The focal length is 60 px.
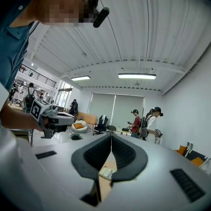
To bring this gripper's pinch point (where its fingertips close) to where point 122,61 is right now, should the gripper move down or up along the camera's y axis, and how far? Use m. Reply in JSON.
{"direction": "up", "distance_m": 1.384}

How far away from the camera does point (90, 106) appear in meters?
4.331

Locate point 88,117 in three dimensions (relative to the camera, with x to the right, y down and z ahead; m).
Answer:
(-1.104, 0.752, 3.954)

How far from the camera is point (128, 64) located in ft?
5.076

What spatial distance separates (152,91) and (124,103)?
1.760 meters

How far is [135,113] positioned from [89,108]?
3.107m

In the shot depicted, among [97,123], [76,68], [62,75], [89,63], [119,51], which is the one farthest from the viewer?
[97,123]

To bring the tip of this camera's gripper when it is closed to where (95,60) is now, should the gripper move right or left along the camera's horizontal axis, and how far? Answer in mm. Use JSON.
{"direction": "left", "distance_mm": 383}

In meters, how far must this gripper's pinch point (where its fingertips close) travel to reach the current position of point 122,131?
2.294

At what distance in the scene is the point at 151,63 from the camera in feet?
4.071

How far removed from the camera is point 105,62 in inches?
71.91

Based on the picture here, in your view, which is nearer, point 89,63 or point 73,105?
point 89,63

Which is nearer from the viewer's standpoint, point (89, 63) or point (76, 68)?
point (89, 63)

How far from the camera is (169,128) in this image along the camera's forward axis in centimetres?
169.5

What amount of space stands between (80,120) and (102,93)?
2.200 m

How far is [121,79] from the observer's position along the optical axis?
2.622 meters

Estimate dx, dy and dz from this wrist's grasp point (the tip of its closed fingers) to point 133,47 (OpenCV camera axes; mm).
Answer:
(632, -1447, 970)

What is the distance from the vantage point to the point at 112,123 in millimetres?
3616

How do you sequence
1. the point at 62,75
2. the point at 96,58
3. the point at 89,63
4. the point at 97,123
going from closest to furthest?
the point at 96,58, the point at 89,63, the point at 62,75, the point at 97,123

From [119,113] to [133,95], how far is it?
130.6 centimetres

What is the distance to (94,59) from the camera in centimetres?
177.1

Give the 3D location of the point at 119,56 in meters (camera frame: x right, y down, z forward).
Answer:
(0.371, -1.395, 1.469)

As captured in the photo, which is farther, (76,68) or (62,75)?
(62,75)

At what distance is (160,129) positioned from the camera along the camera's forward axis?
232.5cm

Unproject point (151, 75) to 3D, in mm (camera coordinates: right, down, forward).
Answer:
(1281, -870, 1378)

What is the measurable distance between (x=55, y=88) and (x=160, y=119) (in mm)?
10318

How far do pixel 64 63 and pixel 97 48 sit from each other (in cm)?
168.6
